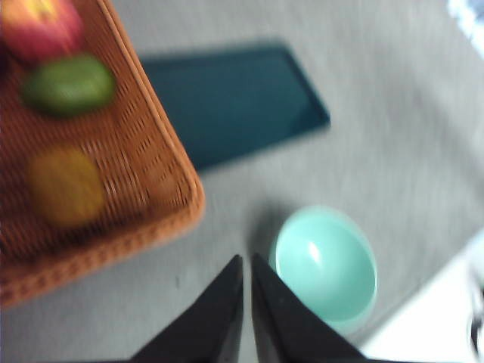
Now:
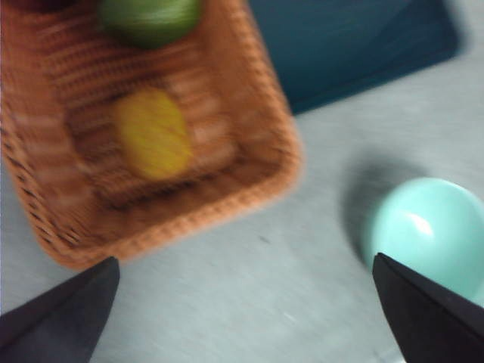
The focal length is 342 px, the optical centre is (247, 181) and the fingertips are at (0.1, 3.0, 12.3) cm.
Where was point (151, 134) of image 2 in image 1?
[63, 180]
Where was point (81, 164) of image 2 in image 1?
out of view
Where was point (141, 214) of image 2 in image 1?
[48, 258]
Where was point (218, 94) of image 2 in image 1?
[126, 153]
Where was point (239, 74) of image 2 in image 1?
[143, 133]
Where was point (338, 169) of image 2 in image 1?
[241, 214]
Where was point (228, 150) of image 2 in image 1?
[139, 200]
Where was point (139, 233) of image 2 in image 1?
[46, 268]
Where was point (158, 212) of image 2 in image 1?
[66, 254]
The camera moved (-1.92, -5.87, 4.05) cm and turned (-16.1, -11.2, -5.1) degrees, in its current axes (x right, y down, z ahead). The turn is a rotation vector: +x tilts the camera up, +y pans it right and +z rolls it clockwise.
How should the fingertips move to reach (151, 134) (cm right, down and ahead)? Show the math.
Match in image 1: (63, 180)
Lens distortion: small
With the camera's turn undone = (63, 180) rotated by (16.1, 11.2, 5.1) degrees = (141, 72)
Shift in y = 72 - 134 = -62 px
Pixels from centre = 72 - 181 = -109 px
Depth = (focal length * move down - pixels from centre * move ahead) / shift = (342 * (-5.87) - (-109) * 4.05) / (-62) = (-2007.54 - (-441.45)) / (-62) = -1566.09 / (-62) = 25.3 cm
Right of the camera = (x - centre x) * depth / focal length = (151 - 247) * 25.3 / 342 = -7.1 cm
Down from the camera = (y - centre y) * depth / focal length = (134 - 181) * 25.3 / 342 = -3.5 cm
Offset = (right, down, depth) - fingertips = (-7.1, -3.5, 25.3) - (0.1, 3.0, 12.3) = (-7.2, -6.5, 13.0) cm
If I closed now, would that point be between the fingertips? no
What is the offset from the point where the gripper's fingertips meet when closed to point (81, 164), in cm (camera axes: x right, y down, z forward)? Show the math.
Match in image 1: out of view, so can't triangulate
Depth by eye ~ 28.0 cm
Right of the camera = (x - centre x) * depth / focal length = (81 - 247) * 28.0 / 342 = -13.6 cm
Down from the camera = (y - centre y) * depth / focal length = (164 - 181) * 28.0 / 342 = -1.4 cm
Offset = (right, down, depth) - fingertips = (-13.6, -1.4, 28.0) - (0.1, 3.0, 12.3) = (-13.7, -4.4, 15.7) cm
If I closed now, would that point be between the fingertips? no
